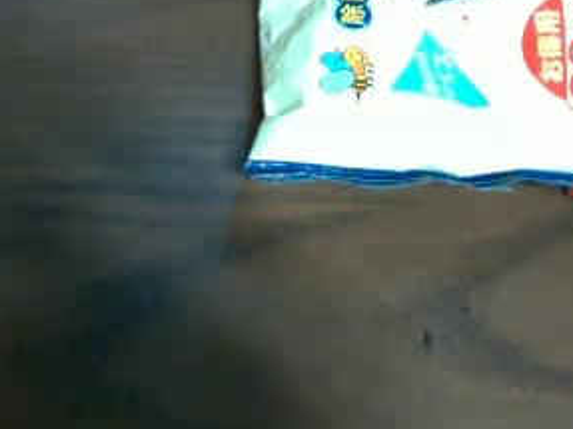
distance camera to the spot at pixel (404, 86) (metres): 0.188
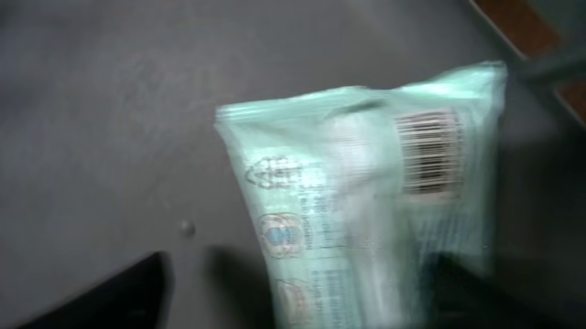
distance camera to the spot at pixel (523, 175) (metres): 0.100
